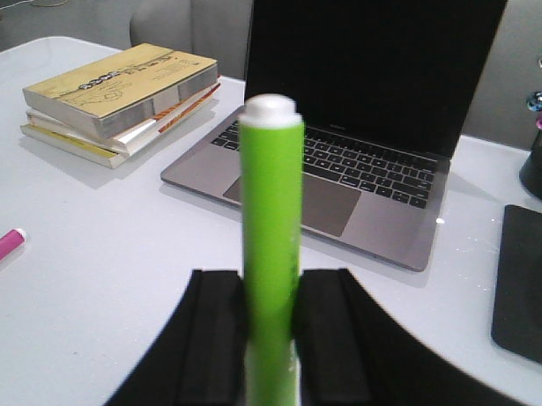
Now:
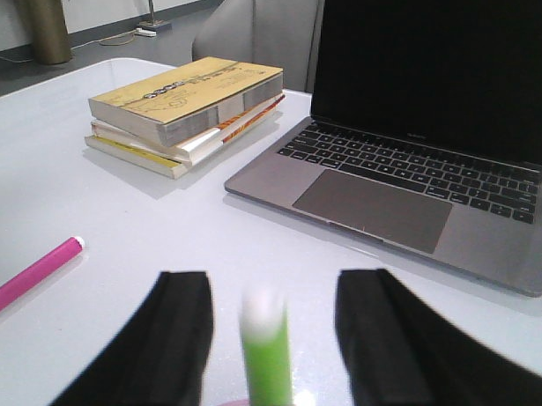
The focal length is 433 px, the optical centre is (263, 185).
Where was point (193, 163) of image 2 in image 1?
[130, 153]
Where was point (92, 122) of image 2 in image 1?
[28, 112]
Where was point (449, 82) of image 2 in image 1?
[364, 80]
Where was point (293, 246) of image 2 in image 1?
[223, 232]
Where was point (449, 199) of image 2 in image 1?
[359, 187]
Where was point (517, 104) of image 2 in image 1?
[420, 102]
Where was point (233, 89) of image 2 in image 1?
[168, 81]
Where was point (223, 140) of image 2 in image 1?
[159, 130]
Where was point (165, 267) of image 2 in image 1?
[104, 255]
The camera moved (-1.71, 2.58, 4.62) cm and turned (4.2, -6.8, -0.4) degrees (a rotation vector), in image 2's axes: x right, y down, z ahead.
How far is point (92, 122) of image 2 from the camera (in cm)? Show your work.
Same point in image 1: (28, 112)
Lens distortion: small
Corrected for the turn = (28, 112) rotated by (-4.2, 6.8, 0.4) degrees = (93, 146)
Disparity in y = 146 - 122 = 24 px
Pixels from centre = 146 - 185 = -39 px
Depth = (focal length * move down - pixels from centre * move ahead) / disparity = (433 * 2.58 - (-39) * 4.62) / 24 = (1117.14 - (-180.18)) / 24 = 1297.32 / 24 = 54.1 cm
